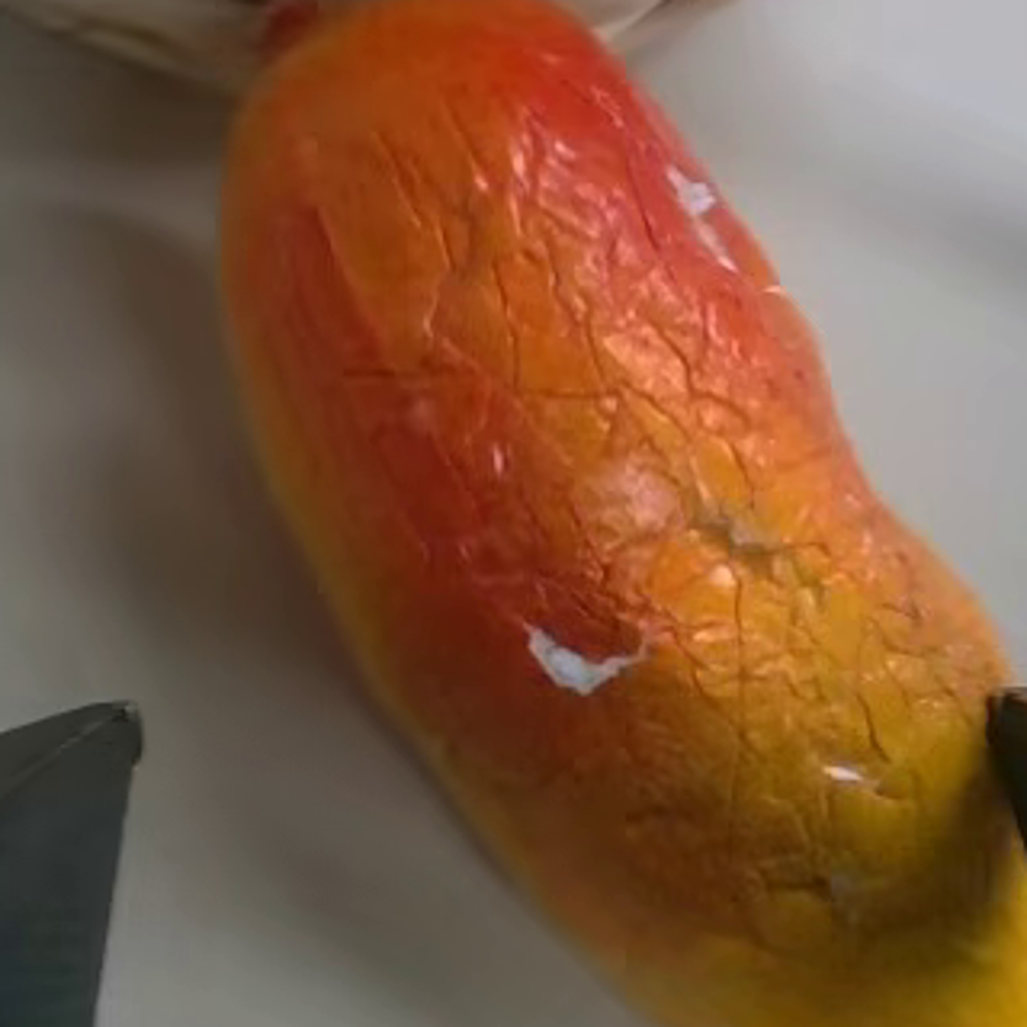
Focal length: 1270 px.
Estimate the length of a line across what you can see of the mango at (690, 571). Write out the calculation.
Physical size ≈ 4.1 cm
Edge pixels: (414, 740), (858, 469)
Apparent size = sqrt((858 - 414)^2 + (740 - 469)^2) = 520 px
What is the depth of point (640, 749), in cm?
9.0
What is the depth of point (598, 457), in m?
0.089
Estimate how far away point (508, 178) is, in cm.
9.0
